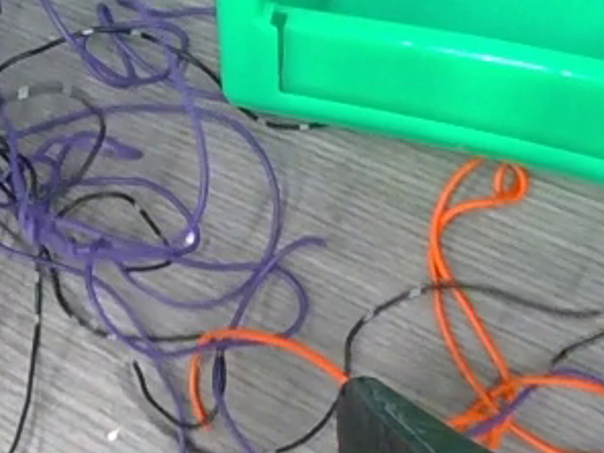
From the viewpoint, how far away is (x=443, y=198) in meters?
0.24

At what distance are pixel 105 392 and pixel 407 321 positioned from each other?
0.09 metres

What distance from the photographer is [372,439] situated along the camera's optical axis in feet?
0.41

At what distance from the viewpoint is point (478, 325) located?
234mm

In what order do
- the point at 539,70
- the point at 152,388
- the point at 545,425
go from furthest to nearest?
the point at 152,388, the point at 545,425, the point at 539,70

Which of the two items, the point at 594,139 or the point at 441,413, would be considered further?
the point at 441,413

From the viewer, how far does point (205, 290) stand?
24.9 cm

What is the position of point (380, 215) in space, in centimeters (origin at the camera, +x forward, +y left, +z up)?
(24.3, -2.0, 0.3)

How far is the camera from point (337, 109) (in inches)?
8.46

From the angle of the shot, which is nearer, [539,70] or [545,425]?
[539,70]

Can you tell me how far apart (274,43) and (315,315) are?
0.07 metres

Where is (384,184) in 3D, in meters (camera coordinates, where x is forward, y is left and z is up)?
(0.244, -0.021, 0.011)

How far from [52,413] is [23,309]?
0.03 m

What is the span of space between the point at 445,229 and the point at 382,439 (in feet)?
0.41

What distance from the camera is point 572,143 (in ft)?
0.67

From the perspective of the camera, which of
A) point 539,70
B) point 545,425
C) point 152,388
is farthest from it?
point 152,388

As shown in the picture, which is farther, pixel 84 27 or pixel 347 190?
pixel 84 27

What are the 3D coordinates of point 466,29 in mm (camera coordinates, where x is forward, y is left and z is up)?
(243, -41, 51)

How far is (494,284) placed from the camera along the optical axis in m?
0.23

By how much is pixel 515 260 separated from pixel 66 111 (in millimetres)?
136

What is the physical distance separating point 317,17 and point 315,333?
0.276 feet

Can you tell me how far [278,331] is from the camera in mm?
244

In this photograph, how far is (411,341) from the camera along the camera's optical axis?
0.777ft
